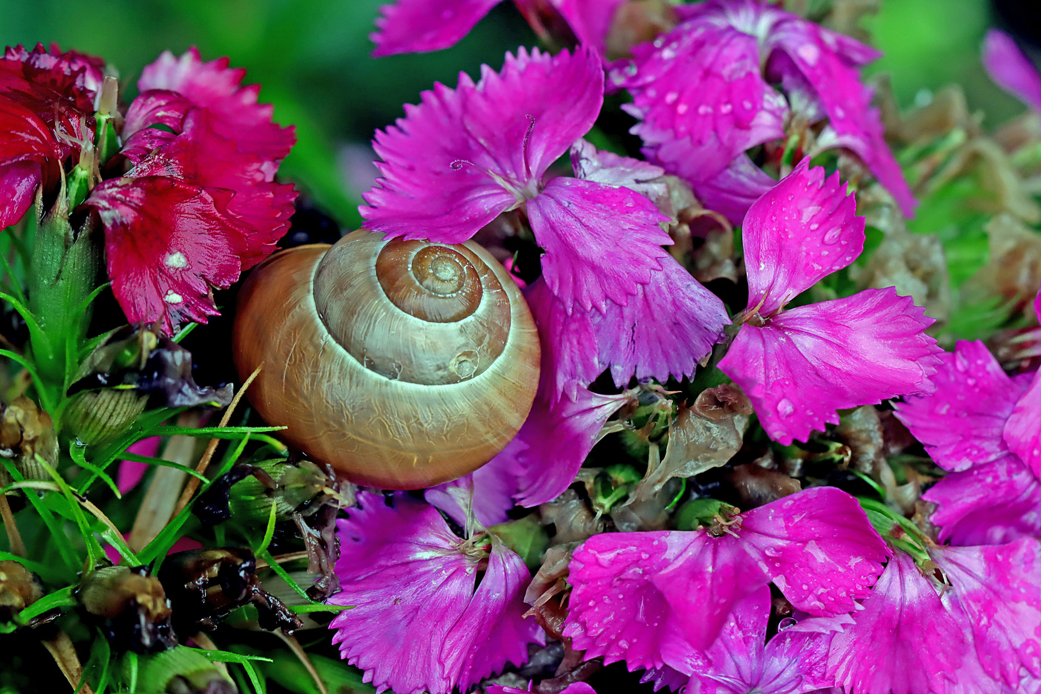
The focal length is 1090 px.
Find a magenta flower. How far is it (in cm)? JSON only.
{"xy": [717, 574], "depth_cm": 7.5}
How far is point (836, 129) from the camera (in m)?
0.09
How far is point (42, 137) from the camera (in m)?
0.07
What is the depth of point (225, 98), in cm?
9.2
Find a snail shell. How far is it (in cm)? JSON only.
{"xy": [389, 356], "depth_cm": 7.3}
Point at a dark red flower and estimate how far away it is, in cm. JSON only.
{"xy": [189, 223], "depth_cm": 7.4}
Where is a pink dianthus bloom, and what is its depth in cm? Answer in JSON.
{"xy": [563, 214], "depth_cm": 8.0}
